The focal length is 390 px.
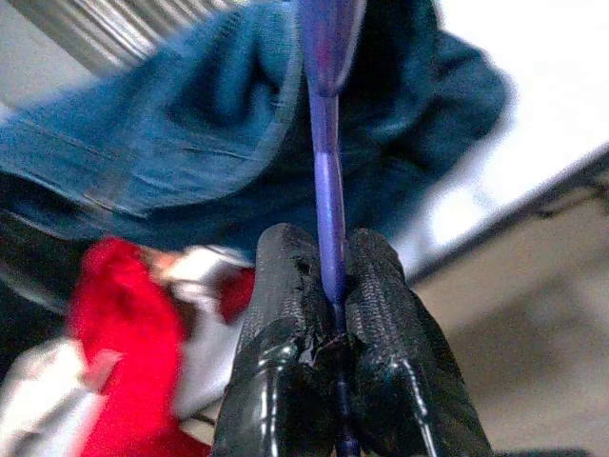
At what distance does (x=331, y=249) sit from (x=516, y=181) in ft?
0.660

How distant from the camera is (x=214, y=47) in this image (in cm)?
23.3

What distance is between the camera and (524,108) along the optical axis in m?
0.266

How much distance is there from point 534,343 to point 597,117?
2.631 ft

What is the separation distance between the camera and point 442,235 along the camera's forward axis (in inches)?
9.71

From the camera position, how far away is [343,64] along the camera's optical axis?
0.069 m

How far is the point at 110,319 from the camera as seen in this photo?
496 millimetres

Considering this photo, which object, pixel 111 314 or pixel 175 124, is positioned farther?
pixel 111 314

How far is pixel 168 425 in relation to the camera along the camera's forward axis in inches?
14.12

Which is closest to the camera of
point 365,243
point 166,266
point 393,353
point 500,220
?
point 393,353

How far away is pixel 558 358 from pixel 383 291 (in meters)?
0.965

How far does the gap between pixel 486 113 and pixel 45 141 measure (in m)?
0.293

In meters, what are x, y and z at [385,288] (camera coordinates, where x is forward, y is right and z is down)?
(0.068, 0.014, 0.011)

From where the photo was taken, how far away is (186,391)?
37.4 centimetres

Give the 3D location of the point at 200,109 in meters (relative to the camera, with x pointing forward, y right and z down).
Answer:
(0.240, -0.065, -0.071)

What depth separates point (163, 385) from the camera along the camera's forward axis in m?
0.393

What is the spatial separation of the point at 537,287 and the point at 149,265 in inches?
34.26

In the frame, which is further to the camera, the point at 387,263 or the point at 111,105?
the point at 111,105

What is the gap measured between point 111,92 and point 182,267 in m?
0.241

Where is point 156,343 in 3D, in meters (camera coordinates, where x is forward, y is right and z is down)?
(0.440, -0.169, 0.137)

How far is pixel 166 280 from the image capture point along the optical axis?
0.461 metres

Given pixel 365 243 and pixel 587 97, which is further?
pixel 587 97

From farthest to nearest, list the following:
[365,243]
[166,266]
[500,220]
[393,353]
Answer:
[166,266] → [500,220] → [365,243] → [393,353]
